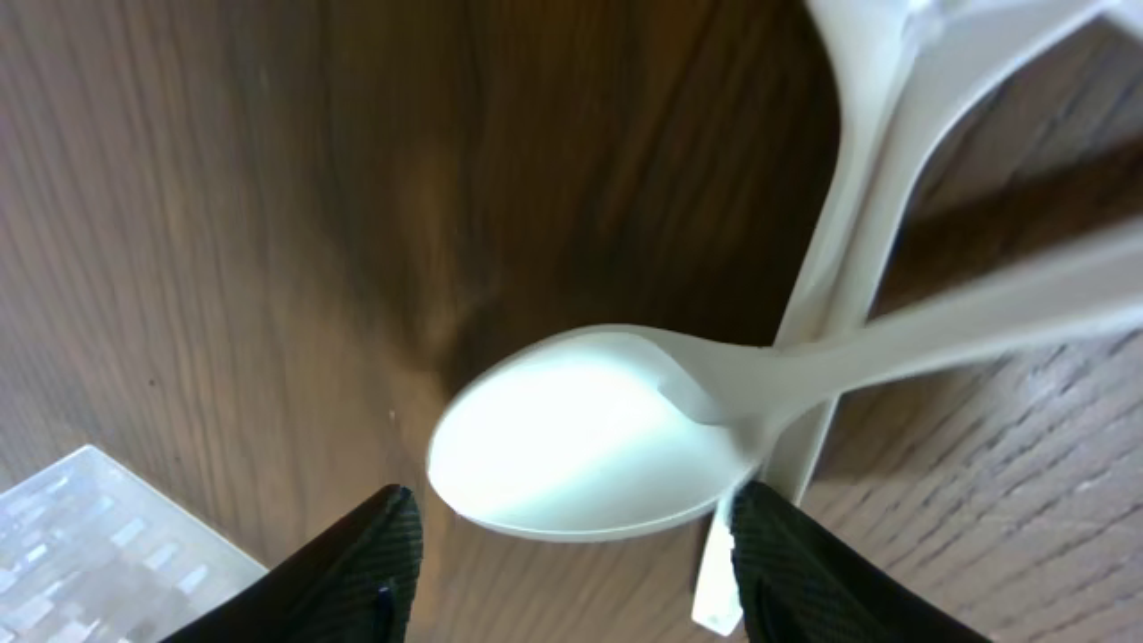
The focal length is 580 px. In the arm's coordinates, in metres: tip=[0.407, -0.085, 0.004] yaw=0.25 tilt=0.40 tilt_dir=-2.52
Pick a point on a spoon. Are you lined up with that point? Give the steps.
Spoon: at (597, 440)
Where the gripper would land: (581, 497)
Error right in the picture ≈ 0.002 m
Error up in the picture ≈ 0.014 m
Picture right, in the arm's axes = (cos(yaw), sin(yaw)) = (cos(0.25), sin(0.25)) = (0.969, 0.247)
Picture up, in the arm's axes = (-sin(yaw), cos(yaw)) = (-0.247, 0.969)
Move = error right · picture right + error up · picture up = 0.002 · (0.969, 0.247) + 0.014 · (-0.247, 0.969) = (-0.002, 0.014) m
Goal = tip + move = (0.407, -0.085) + (-0.002, 0.014) = (0.405, -0.071) m
Distance to move = √((-0.002)² + 0.014²) = 0.014 m
Lined up (within 0.02 m)? 0.014 < 0.02, so yes
